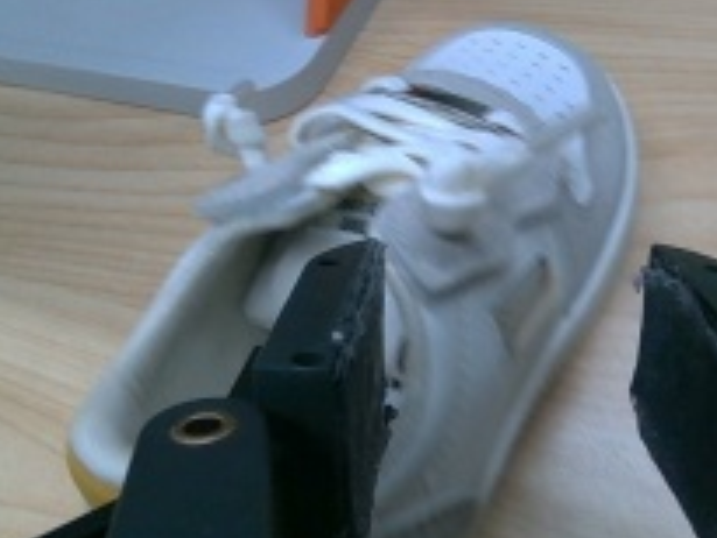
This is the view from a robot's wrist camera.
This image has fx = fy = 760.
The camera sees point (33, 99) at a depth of 27.1 cm.
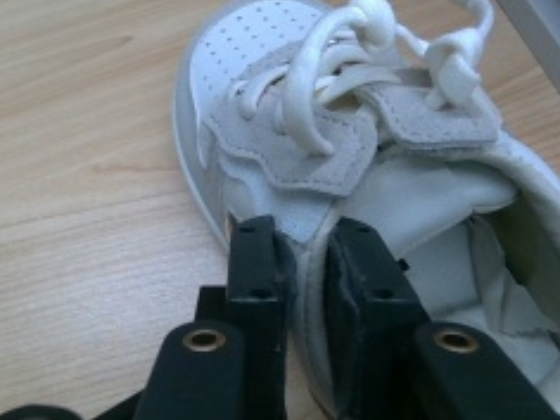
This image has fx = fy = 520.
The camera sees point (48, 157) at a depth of 19.0 cm.
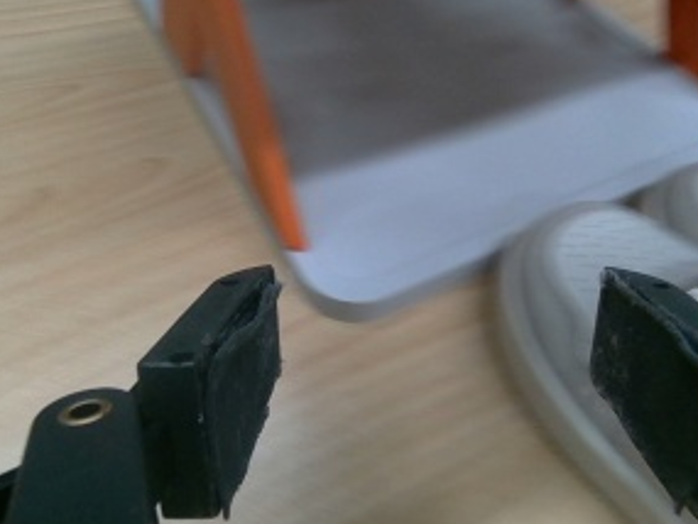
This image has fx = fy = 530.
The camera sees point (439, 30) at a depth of 28.6 cm.
